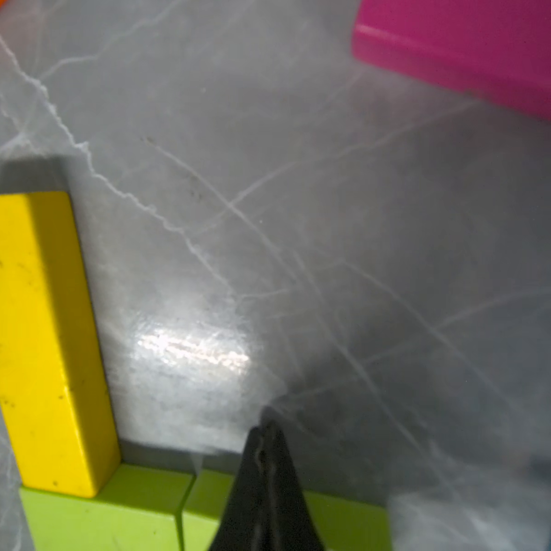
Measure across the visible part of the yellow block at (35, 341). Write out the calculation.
Actual size ≈ 9.1 cm
Opposite edges: (5, 195), (67, 493)
Apparent size = √((67 − 5)² + (493 − 195)²) = 304 px
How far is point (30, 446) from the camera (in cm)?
10.2
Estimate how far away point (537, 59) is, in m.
0.051
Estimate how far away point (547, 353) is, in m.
0.073
